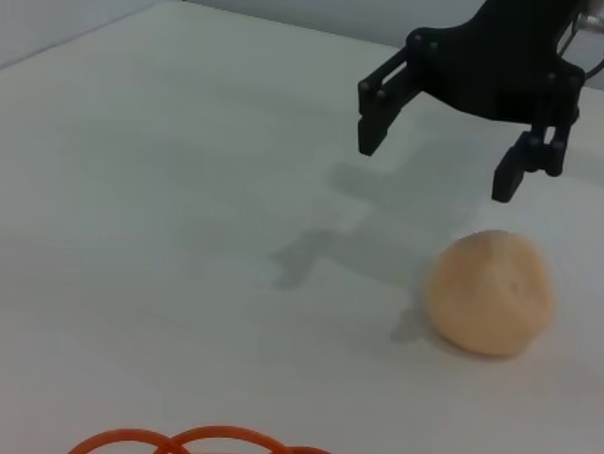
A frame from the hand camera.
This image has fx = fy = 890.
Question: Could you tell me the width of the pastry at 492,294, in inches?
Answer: Best guess: 2.5in.

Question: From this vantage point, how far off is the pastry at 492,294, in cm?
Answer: I'd estimate 43.4cm.

